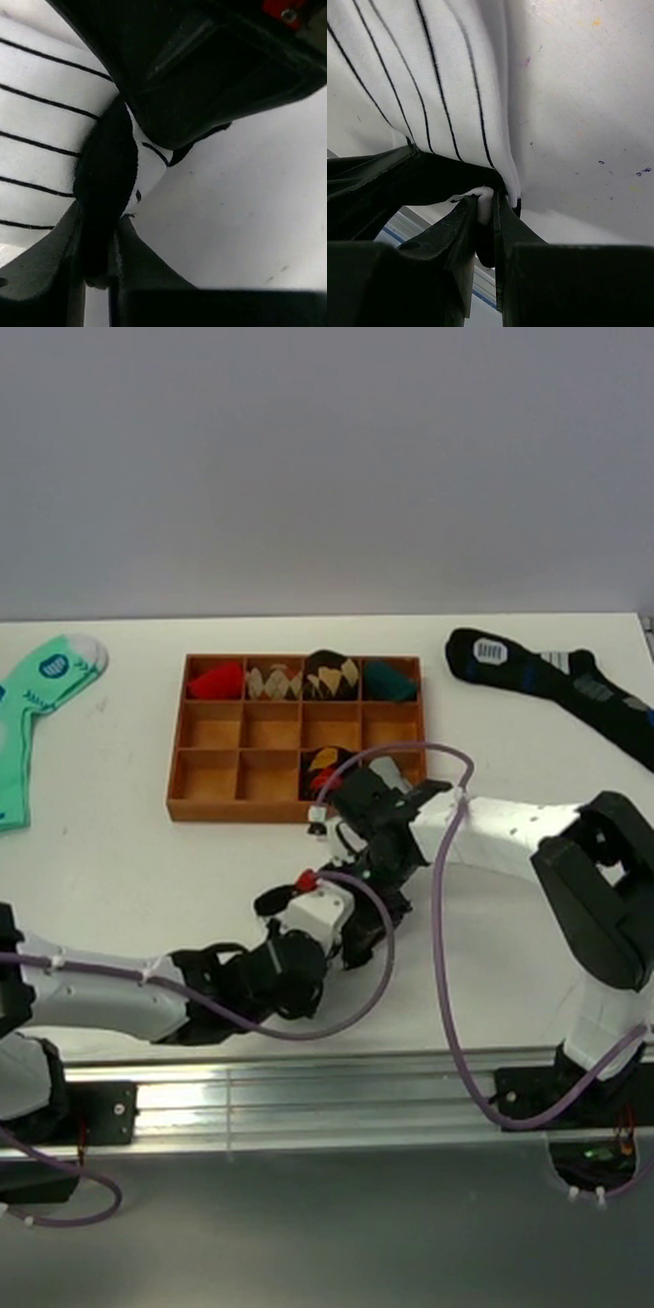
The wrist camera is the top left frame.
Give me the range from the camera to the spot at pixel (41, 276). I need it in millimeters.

76

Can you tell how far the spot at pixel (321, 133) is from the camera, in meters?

0.176

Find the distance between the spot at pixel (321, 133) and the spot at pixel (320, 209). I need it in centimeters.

3.2

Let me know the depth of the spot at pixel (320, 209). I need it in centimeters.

17.5

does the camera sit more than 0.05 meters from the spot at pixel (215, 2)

Yes

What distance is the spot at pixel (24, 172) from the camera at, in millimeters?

149

